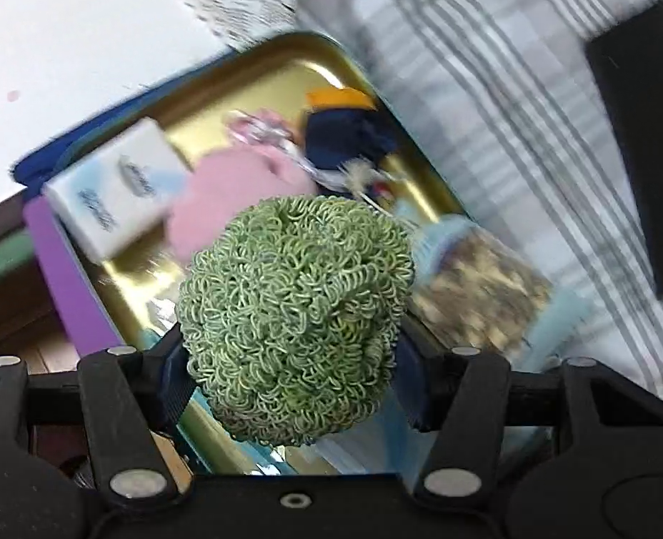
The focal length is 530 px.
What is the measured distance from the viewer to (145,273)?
0.952 ft

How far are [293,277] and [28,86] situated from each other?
0.32 metres

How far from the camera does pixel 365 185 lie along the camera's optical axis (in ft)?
0.92

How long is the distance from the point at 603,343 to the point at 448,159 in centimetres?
14.3

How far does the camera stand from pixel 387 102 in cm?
30.4

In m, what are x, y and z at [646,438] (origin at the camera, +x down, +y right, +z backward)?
(0.027, 0.047, -0.067)

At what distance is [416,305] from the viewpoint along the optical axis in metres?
0.29

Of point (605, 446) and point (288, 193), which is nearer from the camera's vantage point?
point (605, 446)

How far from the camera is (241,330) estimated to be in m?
0.11

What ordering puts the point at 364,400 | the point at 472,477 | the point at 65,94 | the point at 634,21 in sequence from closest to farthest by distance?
1. the point at 472,477
2. the point at 364,400
3. the point at 634,21
4. the point at 65,94

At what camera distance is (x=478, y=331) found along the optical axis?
276 millimetres

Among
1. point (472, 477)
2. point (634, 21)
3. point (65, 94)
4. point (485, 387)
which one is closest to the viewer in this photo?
point (472, 477)

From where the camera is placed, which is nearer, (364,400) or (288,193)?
(364,400)

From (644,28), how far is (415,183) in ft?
0.54

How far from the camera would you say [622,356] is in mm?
275

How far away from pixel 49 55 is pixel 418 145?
0.27 m

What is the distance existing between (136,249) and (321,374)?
0.20 m

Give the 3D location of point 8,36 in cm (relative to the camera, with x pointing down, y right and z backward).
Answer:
(-17.4, -24.9, -32.7)

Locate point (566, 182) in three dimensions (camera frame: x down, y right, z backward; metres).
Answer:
(-0.044, 0.130, -0.271)

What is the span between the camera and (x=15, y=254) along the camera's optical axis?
349 millimetres

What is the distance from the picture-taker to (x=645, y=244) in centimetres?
26.7

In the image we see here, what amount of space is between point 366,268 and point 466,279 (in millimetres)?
173
